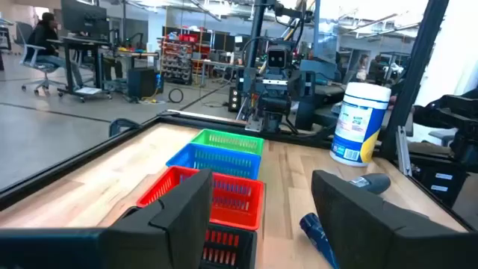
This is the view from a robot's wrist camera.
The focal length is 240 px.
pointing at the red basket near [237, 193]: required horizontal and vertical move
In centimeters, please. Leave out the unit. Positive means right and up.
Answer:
(-1.6, -15.2)
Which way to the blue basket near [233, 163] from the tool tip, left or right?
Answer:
left
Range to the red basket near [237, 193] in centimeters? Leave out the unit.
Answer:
36.9
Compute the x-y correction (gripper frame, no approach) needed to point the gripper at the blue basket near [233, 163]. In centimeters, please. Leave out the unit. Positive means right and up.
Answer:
(-2.5, -13.4)
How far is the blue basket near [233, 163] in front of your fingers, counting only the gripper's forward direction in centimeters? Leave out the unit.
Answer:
28.7
